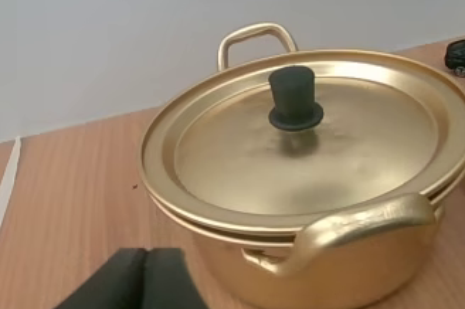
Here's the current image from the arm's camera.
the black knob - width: 0.8 inches
